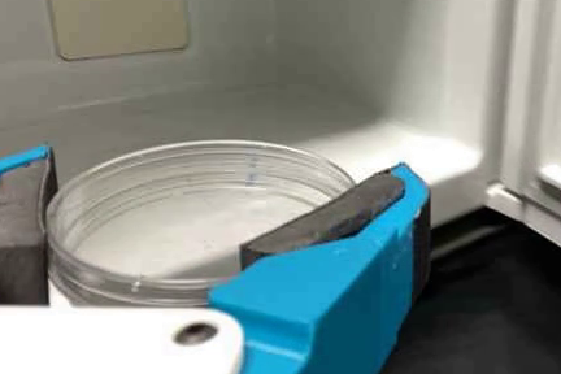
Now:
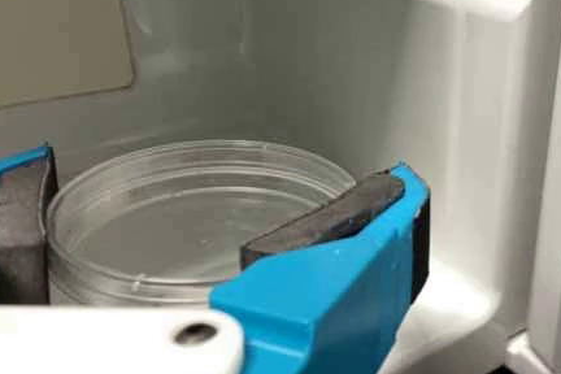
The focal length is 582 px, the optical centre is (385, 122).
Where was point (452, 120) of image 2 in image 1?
[448, 37]
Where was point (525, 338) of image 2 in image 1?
[500, 184]
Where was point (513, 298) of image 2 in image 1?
[491, 154]
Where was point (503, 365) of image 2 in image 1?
[484, 205]
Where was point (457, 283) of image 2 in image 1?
[453, 149]
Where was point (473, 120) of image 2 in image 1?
[463, 34]
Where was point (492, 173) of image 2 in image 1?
[477, 66]
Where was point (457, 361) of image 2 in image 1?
[457, 190]
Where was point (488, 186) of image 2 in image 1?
[474, 76]
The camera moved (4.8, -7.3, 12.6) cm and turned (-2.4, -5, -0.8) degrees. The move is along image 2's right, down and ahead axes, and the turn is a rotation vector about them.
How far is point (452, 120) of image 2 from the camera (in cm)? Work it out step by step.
In image 1: (448, 37)
Lens distortion: small
Corrected for the turn = (448, 37) rotated by (2.4, 5, 0.8) degrees = (502, 12)
Parallax in y = 12 - 120 = -108 px
Pixels from centre = 12 - 122 = -110 px
Depth = (focal length × move down - pixels from centre × move ahead) / parallax = (582 × (-7.3) - (-110) × 12.6) / (-108) = (-4248.6 - (-1386)) / (-108) = -2862.6 / (-108) = 26.5 cm
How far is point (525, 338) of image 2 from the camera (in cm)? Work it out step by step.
In image 1: (500, 184)
Lens distortion: small
Corrected for the turn = (500, 184) rotated by (2.4, 5, 0.8) degrees = (553, 162)
Parallax in y = 162 - 338 = -176 px
Pixels from centre = 162 - 122 = 40 px
Depth = (focal length × move down - pixels from centre × move ahead) / parallax = (582 × (-7.3) - 40 × 12.6) / (-176) = (-4248.6 - 504) / (-176) = -4752.6 / (-176) = 27.0 cm
